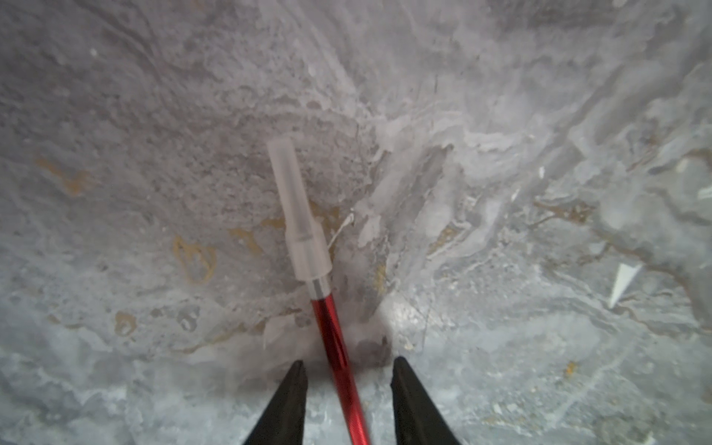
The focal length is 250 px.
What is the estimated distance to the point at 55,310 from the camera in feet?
0.27

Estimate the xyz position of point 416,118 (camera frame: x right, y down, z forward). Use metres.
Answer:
(0.022, -0.033, 0.081)

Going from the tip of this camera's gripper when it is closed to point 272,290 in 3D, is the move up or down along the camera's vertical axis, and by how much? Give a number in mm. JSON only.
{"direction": "up", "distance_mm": 30}

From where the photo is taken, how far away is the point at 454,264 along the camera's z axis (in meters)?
0.09

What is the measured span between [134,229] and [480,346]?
132 mm

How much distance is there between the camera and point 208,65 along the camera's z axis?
0.07 m

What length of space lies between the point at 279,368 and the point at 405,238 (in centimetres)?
6.6

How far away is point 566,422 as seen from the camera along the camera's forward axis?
11.6 centimetres

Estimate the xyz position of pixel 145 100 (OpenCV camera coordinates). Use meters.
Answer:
(-0.059, -0.035, 0.073)

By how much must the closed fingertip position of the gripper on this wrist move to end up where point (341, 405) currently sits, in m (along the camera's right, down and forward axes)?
(-0.003, 0.014, 0.002)

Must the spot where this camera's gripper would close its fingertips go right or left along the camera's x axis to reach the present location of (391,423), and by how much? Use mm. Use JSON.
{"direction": "right", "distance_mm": 18}

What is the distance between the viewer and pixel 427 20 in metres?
0.07

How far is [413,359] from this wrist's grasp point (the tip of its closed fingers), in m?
0.03

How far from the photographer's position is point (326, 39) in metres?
0.07

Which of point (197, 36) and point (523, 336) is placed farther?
point (523, 336)

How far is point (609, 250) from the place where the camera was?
0.325 feet

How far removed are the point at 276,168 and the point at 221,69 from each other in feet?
0.10

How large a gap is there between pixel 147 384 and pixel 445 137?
13.4 cm

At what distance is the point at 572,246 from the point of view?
0.10 metres

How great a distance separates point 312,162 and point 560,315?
0.378ft

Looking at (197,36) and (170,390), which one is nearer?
(197,36)

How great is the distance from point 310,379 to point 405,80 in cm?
10.6

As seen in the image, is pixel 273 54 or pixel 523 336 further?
pixel 523 336

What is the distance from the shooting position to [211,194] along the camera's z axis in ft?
0.26

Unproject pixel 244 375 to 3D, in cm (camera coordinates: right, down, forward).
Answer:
(-4.0, 5.2, 9.4)
